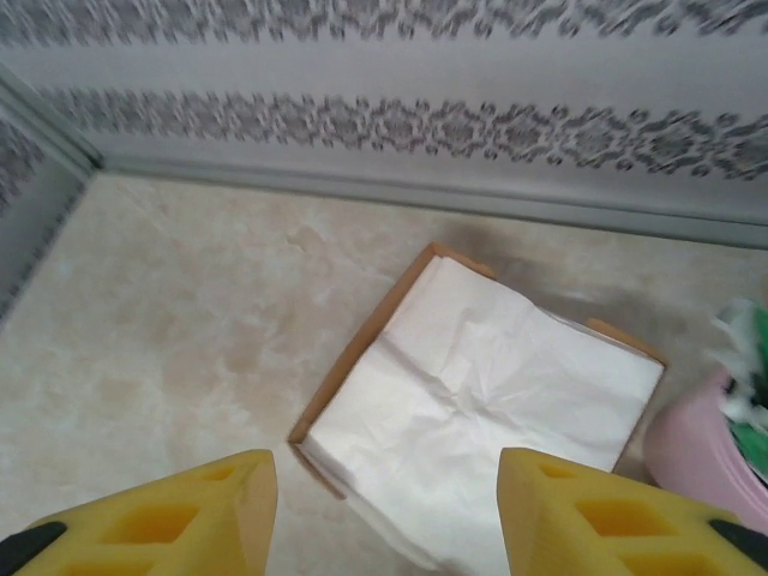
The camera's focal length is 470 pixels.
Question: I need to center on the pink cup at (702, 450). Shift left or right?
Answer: right

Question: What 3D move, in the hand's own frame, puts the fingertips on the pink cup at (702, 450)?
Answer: right by 16.8 cm, down by 10.9 cm, forward by 11.6 cm

